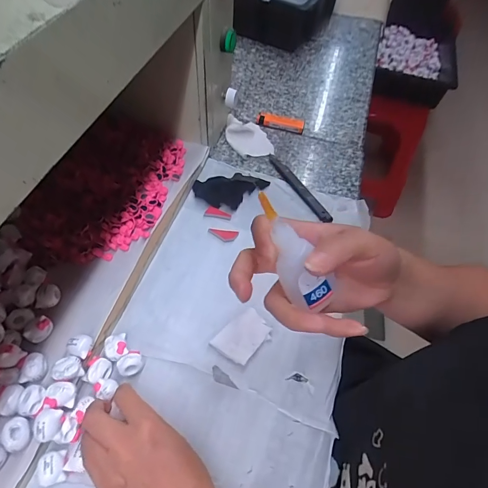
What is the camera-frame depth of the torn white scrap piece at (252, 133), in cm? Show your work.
Opposite edges: (225, 130), (274, 150)
Real size parallel to the image plane ≈ 8.4 cm
Apparent size = √((274 − 225)² + (150 − 130)²) = 53 px
Focal length ≈ 350 px
Distance = focal length × real size / apparent size = 350 × 8.4 / 53 = 55.5 cm
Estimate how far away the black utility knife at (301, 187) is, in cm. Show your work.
Opposite edges: (270, 155), (329, 222)
Real size parallel to the image plane ≈ 12.7 cm
Apparent size = √((329 − 270)² + (222 − 155)²) = 89 px
Distance = focal length × real size / apparent size = 350 × 12.7 / 89 = 49.9 cm
